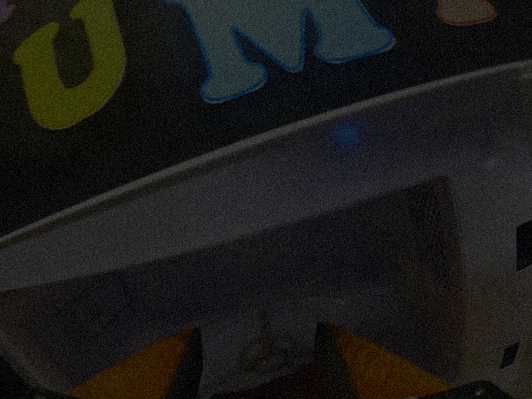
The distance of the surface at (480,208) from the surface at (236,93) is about 46.9 cm.
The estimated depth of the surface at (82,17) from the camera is 49.6 cm.
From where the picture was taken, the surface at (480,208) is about 9.4 cm away.
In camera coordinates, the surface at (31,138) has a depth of 53.9 cm.
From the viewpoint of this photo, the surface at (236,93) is 50.1 cm away.
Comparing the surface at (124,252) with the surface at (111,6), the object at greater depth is the surface at (111,6).
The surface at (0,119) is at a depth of 53.8 cm.
